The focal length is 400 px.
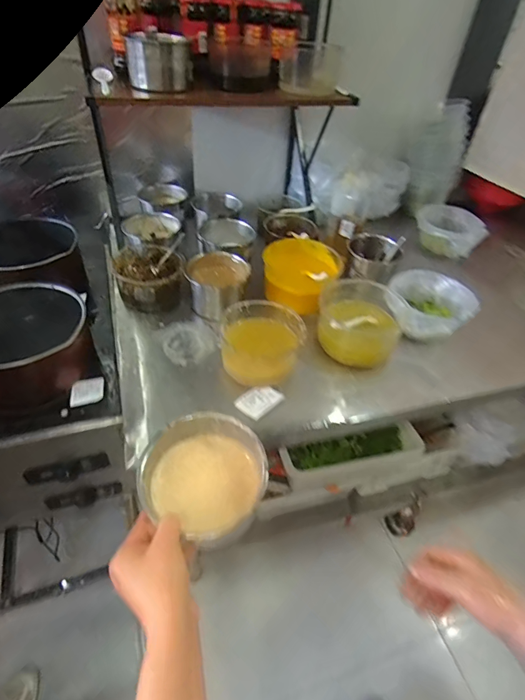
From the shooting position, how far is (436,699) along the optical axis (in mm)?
1063

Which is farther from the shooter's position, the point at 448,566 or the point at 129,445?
the point at 129,445

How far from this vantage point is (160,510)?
442 millimetres

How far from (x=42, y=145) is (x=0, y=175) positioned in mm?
134

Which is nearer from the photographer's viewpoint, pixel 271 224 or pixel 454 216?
pixel 271 224

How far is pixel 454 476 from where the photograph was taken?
138.6cm

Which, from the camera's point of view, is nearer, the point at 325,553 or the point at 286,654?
the point at 286,654

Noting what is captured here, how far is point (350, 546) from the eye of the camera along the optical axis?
1.226 metres

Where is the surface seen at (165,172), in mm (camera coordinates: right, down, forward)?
(-312, -574, 1301)

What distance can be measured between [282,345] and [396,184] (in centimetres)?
76.5

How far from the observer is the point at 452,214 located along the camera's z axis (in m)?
1.225

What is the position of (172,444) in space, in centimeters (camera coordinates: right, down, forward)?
(-10.8, 11.3, 48.3)

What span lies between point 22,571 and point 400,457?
3.801 feet

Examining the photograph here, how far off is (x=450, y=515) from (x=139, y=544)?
52.84 inches

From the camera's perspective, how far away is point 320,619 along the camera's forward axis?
3.798 feet

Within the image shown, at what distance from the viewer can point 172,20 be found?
87.5 centimetres

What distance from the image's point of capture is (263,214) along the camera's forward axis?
115.8 centimetres

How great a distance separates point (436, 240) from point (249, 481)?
95.5cm

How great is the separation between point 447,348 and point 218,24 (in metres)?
0.845

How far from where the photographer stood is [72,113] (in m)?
1.036

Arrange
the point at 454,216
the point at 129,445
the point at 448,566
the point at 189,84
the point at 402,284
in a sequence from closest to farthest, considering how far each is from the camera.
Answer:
the point at 448,566
the point at 129,445
the point at 189,84
the point at 402,284
the point at 454,216

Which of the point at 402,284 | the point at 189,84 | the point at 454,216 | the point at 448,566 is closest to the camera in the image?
the point at 448,566

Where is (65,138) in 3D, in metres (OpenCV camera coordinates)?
(-0.516, -0.553, 1.054)
